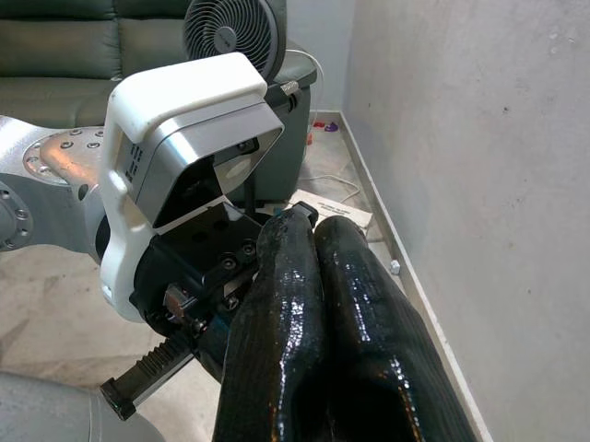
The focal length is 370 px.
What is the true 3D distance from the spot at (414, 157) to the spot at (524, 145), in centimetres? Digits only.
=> 45.3
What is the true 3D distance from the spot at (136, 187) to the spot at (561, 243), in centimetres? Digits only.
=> 68.7
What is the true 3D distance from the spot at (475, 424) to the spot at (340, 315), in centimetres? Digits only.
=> 96.7
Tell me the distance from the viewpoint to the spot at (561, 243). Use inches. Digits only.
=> 23.6
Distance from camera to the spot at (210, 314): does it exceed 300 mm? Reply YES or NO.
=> NO
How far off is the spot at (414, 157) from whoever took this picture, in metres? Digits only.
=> 1.130
